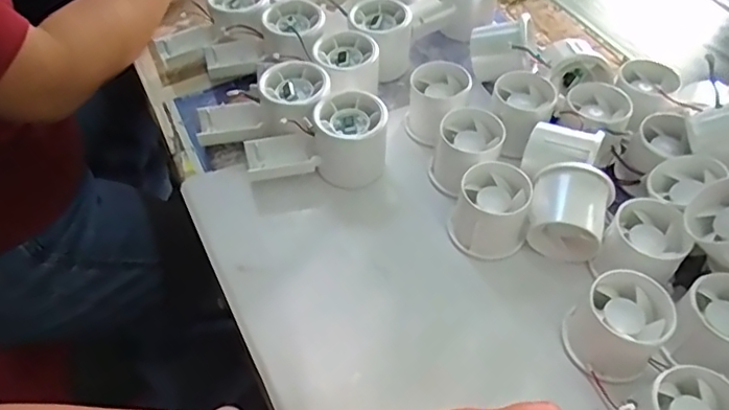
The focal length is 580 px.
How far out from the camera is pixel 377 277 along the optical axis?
1.422ft

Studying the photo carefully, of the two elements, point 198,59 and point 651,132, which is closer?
point 651,132

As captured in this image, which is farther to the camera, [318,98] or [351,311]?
[318,98]

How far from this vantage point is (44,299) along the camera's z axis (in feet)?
2.09

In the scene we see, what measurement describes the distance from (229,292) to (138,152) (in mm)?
648

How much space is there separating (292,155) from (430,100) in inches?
4.93

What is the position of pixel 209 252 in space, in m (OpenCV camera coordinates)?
(-0.117, 0.036, 0.440)

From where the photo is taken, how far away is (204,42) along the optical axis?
0.57m

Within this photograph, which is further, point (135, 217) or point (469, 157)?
point (135, 217)

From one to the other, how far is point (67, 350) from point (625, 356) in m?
0.61

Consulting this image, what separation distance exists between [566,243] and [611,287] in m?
0.06

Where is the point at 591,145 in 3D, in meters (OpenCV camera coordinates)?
(0.166, -0.043, 0.427)

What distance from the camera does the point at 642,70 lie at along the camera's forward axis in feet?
1.64

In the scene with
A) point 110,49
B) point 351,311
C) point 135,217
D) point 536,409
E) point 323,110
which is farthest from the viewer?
point 135,217

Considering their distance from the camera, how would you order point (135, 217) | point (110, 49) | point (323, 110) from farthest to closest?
point (135, 217)
point (110, 49)
point (323, 110)

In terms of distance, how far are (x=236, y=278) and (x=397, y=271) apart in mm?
119

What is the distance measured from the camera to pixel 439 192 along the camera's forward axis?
47.1cm

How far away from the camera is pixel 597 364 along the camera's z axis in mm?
374

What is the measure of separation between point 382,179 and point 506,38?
17.0 centimetres

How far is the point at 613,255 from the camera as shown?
0.40 metres

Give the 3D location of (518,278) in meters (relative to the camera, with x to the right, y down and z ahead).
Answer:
(0.113, 0.054, 0.426)

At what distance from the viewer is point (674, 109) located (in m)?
0.47

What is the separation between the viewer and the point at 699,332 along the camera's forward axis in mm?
359
